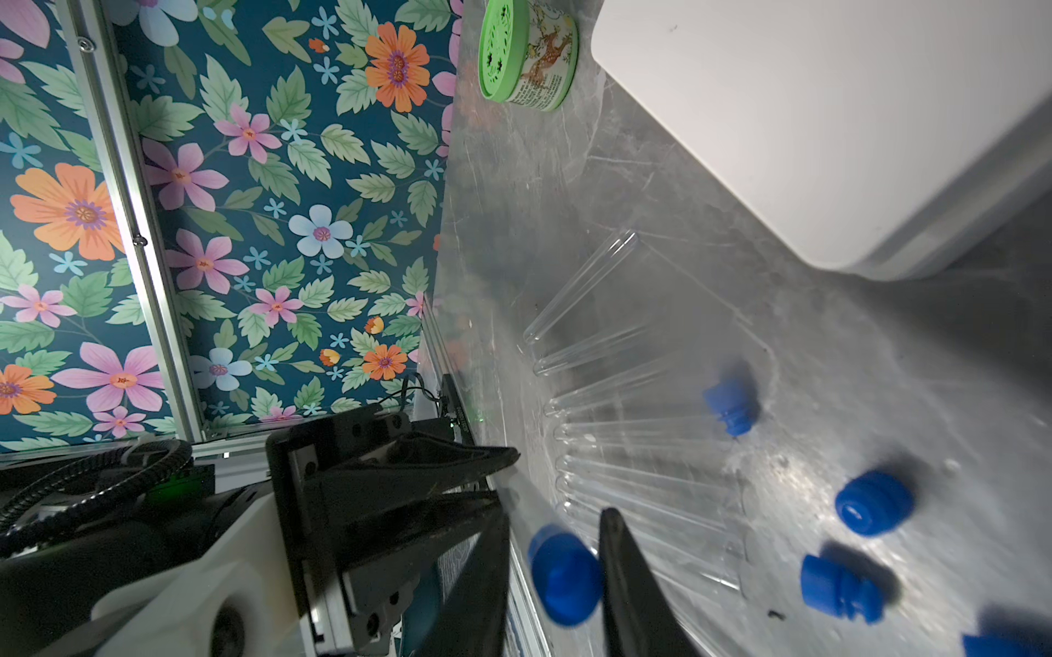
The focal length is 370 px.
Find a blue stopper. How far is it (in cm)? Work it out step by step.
Location: (874, 500)
Edge pixels: (849, 528), (897, 480)
Size in the image = √((897 - 849)² + (528 - 480)²) = 68 px
Physical size ≈ 2.0 cm
Depth = focal length · physical size / size in the image = 370 · 2.0 / 68 = 10.9 cm
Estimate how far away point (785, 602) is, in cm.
14.7
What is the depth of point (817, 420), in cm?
13.6
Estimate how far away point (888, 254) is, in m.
0.082
